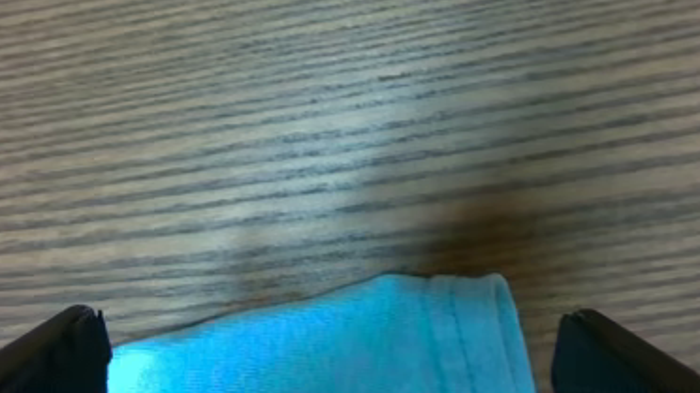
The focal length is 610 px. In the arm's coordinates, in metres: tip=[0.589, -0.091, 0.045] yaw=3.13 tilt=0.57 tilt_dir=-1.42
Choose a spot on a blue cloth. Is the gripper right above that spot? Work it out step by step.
Blue cloth: at (375, 371)
Where the gripper would land: (350, 295)
Error right in the picture ≈ 0.006 m
Error up in the picture ≈ -0.017 m
Picture right, in the arm's axes = (cos(yaw), sin(yaw)) = (cos(3.13), sin(3.13)) = (-1.000, 0.012)
Picture up, in the arm's axes = (-sin(yaw), cos(yaw)) = (-0.012, -1.000)
Move = error right · picture right + error up · picture up = 0.006 · (-1.000, 0.012) + (-0.017) · (-0.012, -1.000) = (-0.006, 0.017) m
New position = tip + move = (0.589, -0.091) + (-0.006, 0.017) = (0.583, -0.074) m
Distance to move = √((-0.006)² + 0.017²) = 0.018 m
Lined up (within 0.02 m)? 0.018 < 0.02, so yes
